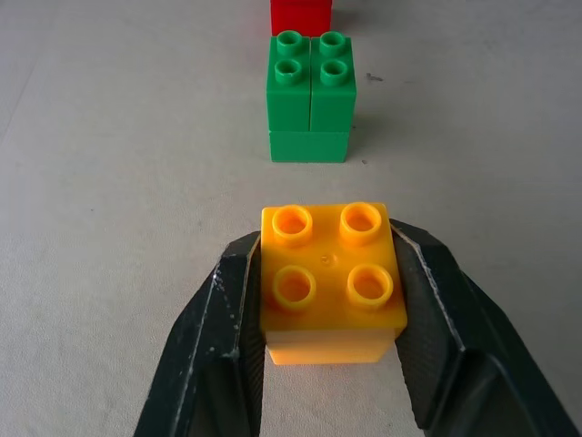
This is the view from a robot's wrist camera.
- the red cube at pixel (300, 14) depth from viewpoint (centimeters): 17.7
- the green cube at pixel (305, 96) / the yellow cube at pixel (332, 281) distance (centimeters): 7.1
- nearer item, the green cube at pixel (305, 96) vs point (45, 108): green cube at pixel (305, 96)
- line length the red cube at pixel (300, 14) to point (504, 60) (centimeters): 10.2
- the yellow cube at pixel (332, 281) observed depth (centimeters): 8.2
